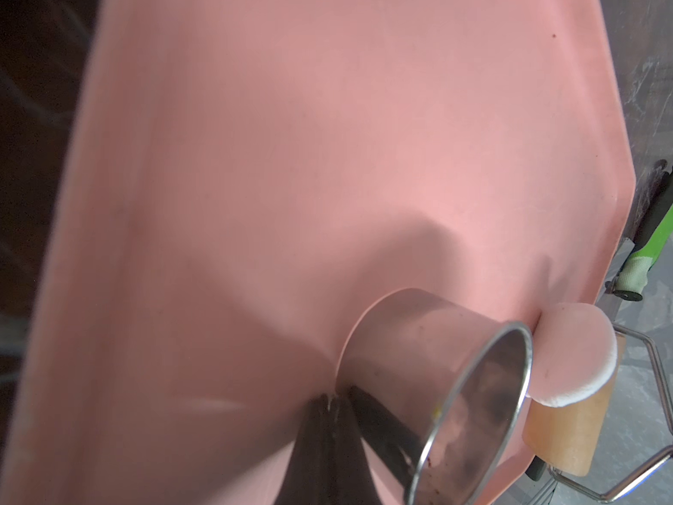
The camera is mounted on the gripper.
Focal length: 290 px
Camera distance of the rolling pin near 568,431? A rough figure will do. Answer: 231 mm
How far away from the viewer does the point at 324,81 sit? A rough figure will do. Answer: 67 mm
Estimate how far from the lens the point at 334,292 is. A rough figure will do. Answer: 88 mm
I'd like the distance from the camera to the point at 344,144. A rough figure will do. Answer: 75 mm
